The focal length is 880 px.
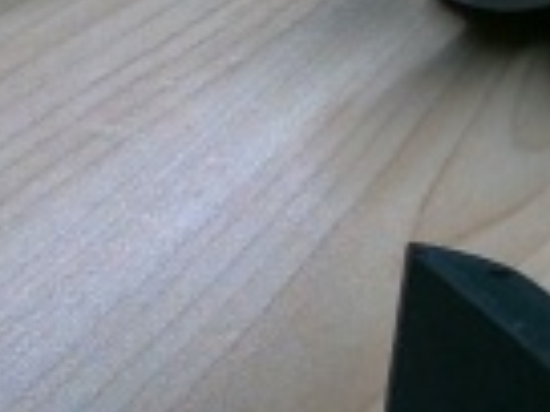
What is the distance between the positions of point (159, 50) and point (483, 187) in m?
0.061

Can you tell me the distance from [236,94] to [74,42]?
3.2 cm

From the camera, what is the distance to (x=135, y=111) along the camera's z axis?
155mm

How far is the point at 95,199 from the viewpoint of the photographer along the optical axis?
143 mm

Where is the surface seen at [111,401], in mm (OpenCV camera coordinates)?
(-23, 28, 123)

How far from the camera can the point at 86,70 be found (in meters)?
0.159

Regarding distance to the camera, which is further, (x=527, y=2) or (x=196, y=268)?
(x=527, y=2)

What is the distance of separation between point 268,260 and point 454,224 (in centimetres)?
3.2

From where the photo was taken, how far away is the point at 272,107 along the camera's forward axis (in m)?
0.161

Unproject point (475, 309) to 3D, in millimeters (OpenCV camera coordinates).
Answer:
(18, 10, 87)

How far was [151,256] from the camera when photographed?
0.138m

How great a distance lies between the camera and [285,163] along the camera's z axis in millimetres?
154

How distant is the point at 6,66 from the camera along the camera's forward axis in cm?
15.6

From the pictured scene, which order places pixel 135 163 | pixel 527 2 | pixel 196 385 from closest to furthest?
pixel 196 385, pixel 135 163, pixel 527 2

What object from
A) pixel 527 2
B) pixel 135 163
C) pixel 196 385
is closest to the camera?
pixel 196 385

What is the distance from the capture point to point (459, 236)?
15.1cm

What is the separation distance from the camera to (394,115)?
165mm

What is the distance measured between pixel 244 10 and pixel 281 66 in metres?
0.016

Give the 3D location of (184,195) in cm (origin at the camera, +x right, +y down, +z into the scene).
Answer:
(-1.5, -0.2, 14.6)

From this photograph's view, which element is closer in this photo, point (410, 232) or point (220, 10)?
point (410, 232)

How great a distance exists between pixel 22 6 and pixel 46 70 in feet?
0.059

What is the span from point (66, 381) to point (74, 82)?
0.193 feet
